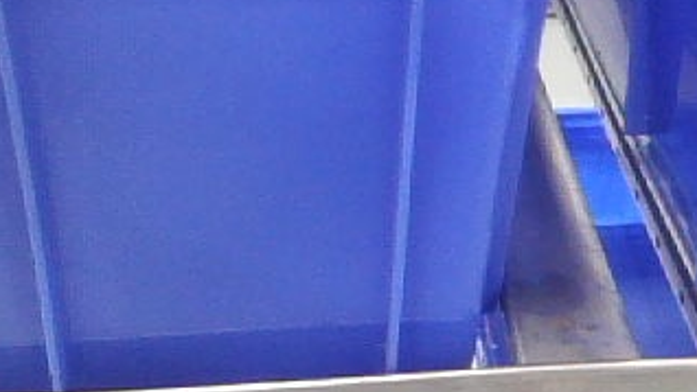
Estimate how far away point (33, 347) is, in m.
0.33
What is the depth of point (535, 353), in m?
0.34
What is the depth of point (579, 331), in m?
0.34
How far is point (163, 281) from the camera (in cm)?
31.7
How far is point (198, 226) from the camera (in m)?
0.31
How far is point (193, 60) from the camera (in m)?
0.28
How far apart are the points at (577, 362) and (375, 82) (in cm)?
11.4
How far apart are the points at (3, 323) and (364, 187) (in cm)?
11.6
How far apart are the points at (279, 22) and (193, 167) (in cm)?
5.1
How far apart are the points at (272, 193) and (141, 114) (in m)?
0.04
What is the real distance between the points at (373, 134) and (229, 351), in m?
0.09
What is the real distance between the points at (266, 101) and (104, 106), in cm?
4.2
